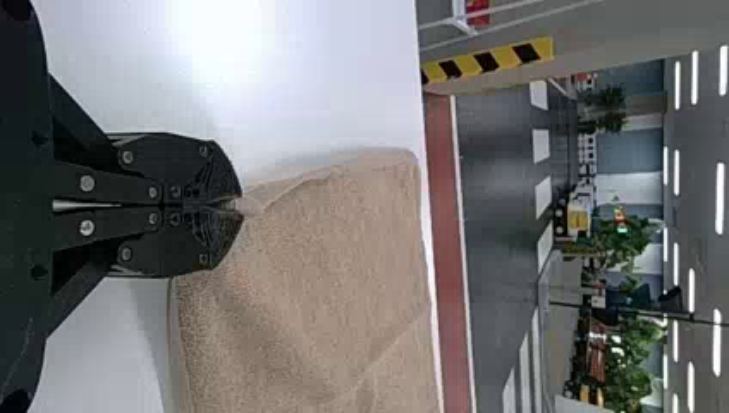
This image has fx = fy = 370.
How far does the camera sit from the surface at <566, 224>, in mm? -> roughly 7877 mm
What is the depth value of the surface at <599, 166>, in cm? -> roughly 1265.0 cm
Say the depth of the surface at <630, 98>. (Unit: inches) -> roughly 463.4 in
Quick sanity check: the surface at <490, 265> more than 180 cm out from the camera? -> yes
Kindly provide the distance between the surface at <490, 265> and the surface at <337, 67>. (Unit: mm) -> roughly 3757 mm
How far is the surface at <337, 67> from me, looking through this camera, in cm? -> roughly 35.1 cm
